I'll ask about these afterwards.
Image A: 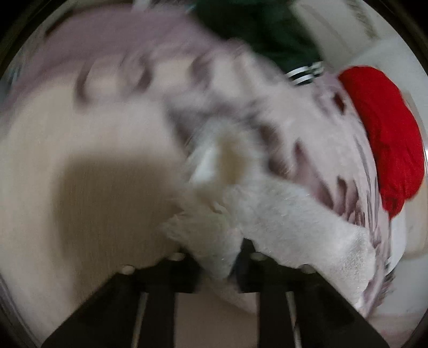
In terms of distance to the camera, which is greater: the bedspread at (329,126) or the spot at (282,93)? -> As for the bedspread at (329,126) and the spot at (282,93), the farther away is the bedspread at (329,126).
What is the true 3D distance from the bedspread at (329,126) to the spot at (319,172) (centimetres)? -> Measured in 3D, the distance from the bedspread at (329,126) to the spot at (319,172) is 14 centimeters.
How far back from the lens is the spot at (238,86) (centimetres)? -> The distance from the camera to the spot at (238,86) is 18 centimeters.
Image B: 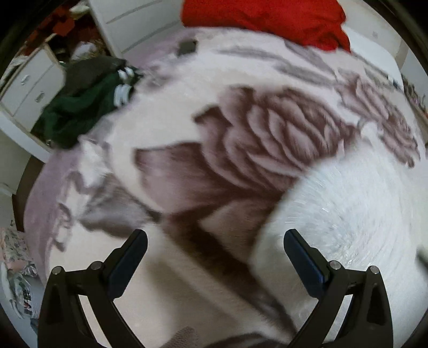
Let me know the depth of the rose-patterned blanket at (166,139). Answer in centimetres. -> The camera sees the rose-patterned blanket at (166,139) at a depth of 30 centimeters.
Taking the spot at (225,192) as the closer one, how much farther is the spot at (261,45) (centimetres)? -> Measured from the camera, the spot at (261,45) sits behind the spot at (225,192) by 15 centimeters.
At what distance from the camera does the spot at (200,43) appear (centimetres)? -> In camera coordinates, the spot at (200,43) has a depth of 43 centimeters.
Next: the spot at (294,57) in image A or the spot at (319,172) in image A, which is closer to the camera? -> Of the spot at (294,57) in image A and the spot at (319,172) in image A, the lower depth value goes to the spot at (319,172) in image A.
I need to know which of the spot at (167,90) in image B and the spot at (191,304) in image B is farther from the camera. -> Of the spot at (167,90) in image B and the spot at (191,304) in image B, the one with the larger depth is the spot at (167,90) in image B.
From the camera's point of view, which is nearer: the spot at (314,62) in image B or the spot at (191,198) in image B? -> Looking at the spot at (314,62) in image B and the spot at (191,198) in image B, the camera sits closer to the spot at (191,198) in image B.
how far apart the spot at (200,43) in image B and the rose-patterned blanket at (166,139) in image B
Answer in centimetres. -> The distance from the spot at (200,43) in image B to the rose-patterned blanket at (166,139) in image B is 44 centimeters.
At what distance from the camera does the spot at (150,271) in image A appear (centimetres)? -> As far as I can tell, the spot at (150,271) in image A is 7 centimeters from the camera.
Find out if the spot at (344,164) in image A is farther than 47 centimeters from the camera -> No.
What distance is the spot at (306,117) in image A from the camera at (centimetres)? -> The spot at (306,117) in image A has a depth from the camera of 23 centimeters.
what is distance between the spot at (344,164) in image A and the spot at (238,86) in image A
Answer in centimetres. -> From the spot at (344,164) in image A to the spot at (238,86) in image A it is 25 centimeters.
